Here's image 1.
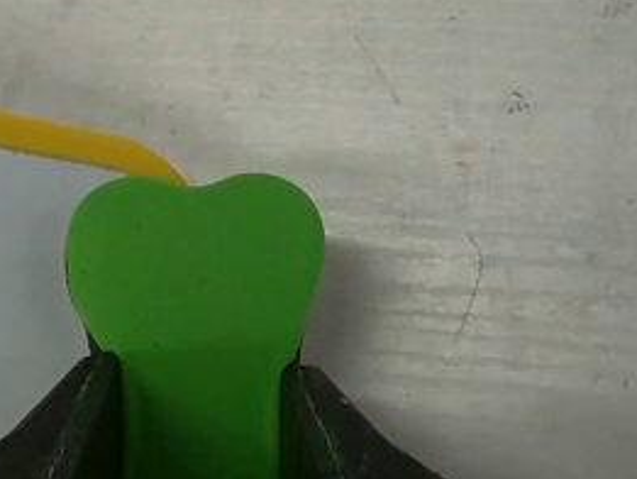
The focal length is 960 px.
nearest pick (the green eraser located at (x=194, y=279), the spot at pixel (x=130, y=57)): green eraser located at (x=194, y=279)
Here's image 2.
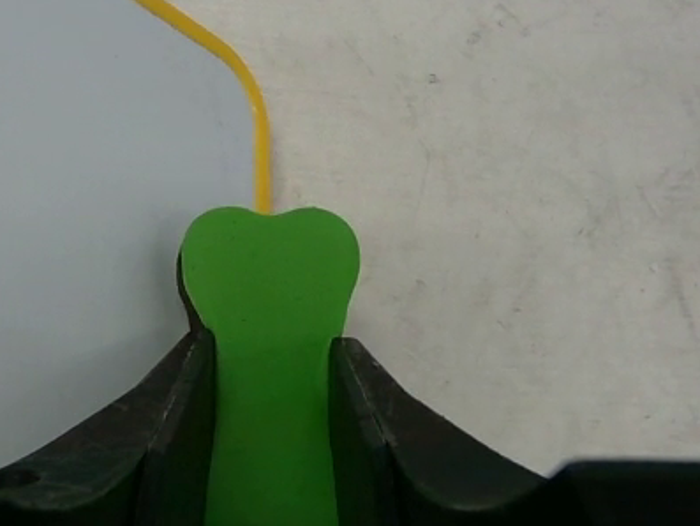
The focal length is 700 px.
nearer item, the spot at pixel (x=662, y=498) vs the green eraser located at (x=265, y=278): spot at pixel (x=662, y=498)
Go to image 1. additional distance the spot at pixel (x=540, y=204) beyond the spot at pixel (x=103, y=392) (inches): 2.2
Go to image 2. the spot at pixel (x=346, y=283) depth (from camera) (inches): 5.7
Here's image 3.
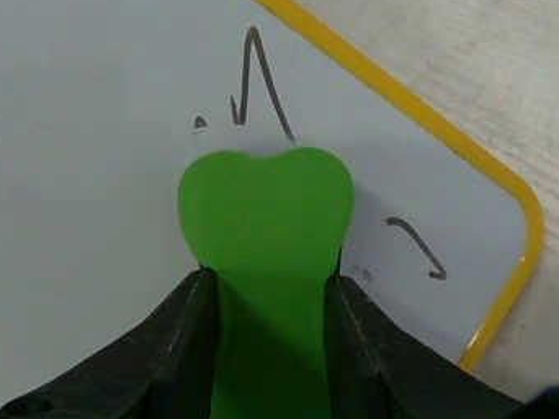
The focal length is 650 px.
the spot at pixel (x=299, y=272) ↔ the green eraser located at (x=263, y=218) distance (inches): 0.6
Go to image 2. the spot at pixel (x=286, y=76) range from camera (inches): 9.2
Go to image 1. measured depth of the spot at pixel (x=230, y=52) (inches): 7.7
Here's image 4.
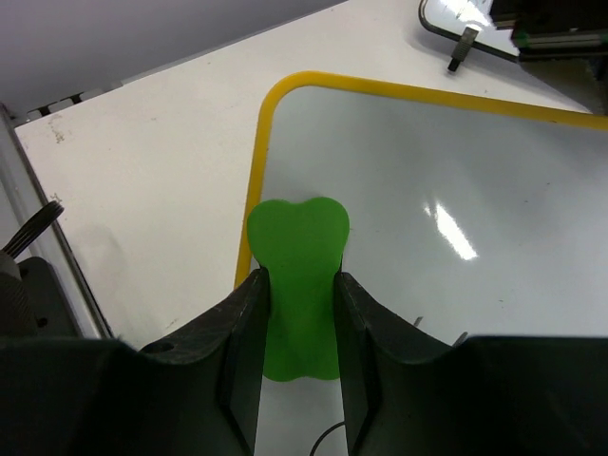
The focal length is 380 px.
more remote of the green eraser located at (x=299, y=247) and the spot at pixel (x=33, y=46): spot at pixel (x=33, y=46)
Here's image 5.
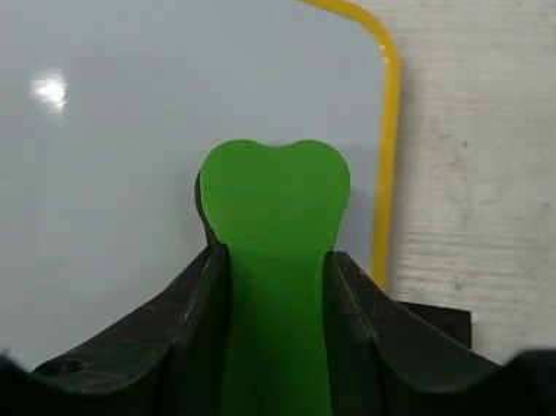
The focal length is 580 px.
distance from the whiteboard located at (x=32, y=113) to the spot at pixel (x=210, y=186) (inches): 1.9
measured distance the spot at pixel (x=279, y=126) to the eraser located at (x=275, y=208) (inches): 1.4
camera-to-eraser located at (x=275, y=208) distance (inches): 5.6
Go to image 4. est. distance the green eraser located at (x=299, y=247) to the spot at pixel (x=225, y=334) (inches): 2.5
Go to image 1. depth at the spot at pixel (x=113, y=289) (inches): 5.5
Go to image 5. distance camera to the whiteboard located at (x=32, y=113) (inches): 5.6
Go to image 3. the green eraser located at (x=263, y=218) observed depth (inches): 5.6
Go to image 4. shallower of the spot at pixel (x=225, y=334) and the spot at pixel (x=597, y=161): spot at pixel (x=225, y=334)
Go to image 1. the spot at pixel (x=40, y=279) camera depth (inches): 6.1
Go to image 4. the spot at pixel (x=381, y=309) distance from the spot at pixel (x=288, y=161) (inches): 3.0
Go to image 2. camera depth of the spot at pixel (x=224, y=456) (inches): 5.3
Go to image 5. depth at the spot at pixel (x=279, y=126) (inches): 6.6
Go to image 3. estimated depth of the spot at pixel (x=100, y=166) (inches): 6.1
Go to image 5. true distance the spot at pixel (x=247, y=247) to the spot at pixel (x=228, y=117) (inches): 1.7
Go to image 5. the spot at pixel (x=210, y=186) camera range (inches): 5.6
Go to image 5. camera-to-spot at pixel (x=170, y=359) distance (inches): 3.1
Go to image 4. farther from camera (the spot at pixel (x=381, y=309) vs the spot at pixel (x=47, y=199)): spot at pixel (x=47, y=199)
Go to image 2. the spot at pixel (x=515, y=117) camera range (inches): 9.8
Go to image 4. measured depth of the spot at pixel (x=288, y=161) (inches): 6.0
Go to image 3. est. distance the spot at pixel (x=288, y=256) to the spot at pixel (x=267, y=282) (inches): 0.3
